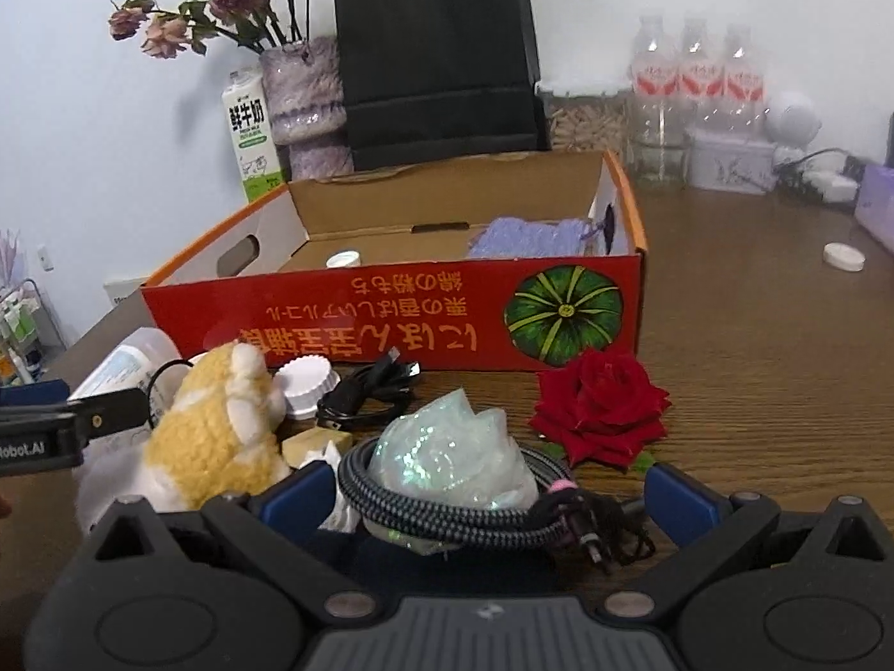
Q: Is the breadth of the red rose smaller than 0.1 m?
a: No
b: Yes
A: b
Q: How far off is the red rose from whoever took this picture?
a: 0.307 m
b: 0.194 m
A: b
